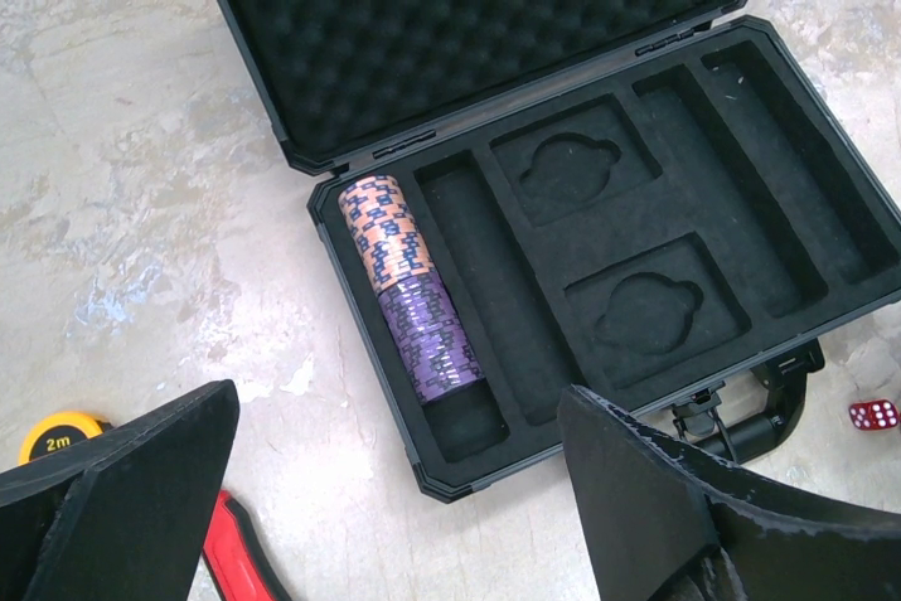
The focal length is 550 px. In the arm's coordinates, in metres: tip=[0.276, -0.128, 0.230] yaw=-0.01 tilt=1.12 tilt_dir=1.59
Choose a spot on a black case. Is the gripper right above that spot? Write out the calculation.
Black case: pixel (663, 226)
Where the gripper would land: (425, 430)
Offset right in the picture ≈ 0.146 m
Offset up in the picture ≈ 0.121 m
Picture right, in the arm's axes = (cos(yaw), sin(yaw)) = (cos(-0.01), sin(-0.01)) = (1.000, -0.010)
Picture up, in the arm's axes = (-sin(yaw), cos(yaw)) = (0.010, 1.000)
Move = offset right × picture right + offset up × picture up = 0.146 × (1.000, -0.010) + 0.121 × (0.010, 1.000) = (0.147, 0.120) m
Target = tip + move = (0.276, -0.128) + (0.147, 0.120) = (0.423, -0.008) m
Distance to move = √(0.147² + 0.120²) = 0.190 m
Lined up (within 0.02 m)? 0.190 ≥ 0.02, so no
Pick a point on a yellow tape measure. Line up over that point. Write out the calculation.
Yellow tape measure: pixel (69, 427)
Where the gripper would land: (425, 430)
Offset right in the picture ≈ -0.229 m
Offset up in the picture ≈ 0.002 m
Picture right, in the arm's axes = (cos(yaw), sin(yaw)) = (cos(-0.01), sin(-0.01)) = (1.000, -0.010)
Picture up, in the arm's axes = (-sin(yaw), cos(yaw)) = (0.010, 1.000)
Move = offset right × picture right + offset up × picture up = -0.229 × (1.000, -0.010) + 0.002 × (0.010, 1.000) = (-0.229, 0.004) m
Target = tip + move = (0.276, -0.128) + (-0.229, 0.004) = (0.047, -0.124) m
Distance to move = √((-0.229)² + 0.004²) = 0.229 m
Already lined up (within 0.02 m)? 0.229 ≥ 0.02, so no
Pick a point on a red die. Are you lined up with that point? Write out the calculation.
Red die: pixel (875, 415)
Where the gripper would land: (425, 430)
Offset right in the picture ≈ 0.280 m
Offset up in the picture ≈ 0.011 m
Picture right, in the arm's axes = (cos(yaw), sin(yaw)) = (cos(-0.01), sin(-0.01)) = (1.000, -0.010)
Picture up, in the arm's axes = (-sin(yaw), cos(yaw)) = (0.010, 1.000)
Move = offset right × picture right + offset up × picture up = 0.280 × (1.000, -0.010) + 0.011 × (0.010, 1.000) = (0.280, 0.008) m
Target = tip + move = (0.276, -0.128) + (0.280, 0.008) = (0.556, -0.120) m
Distance to move = √(0.280² + 0.008²) = 0.280 m
Lined up (within 0.02 m)? 0.280 ≥ 0.02, so no
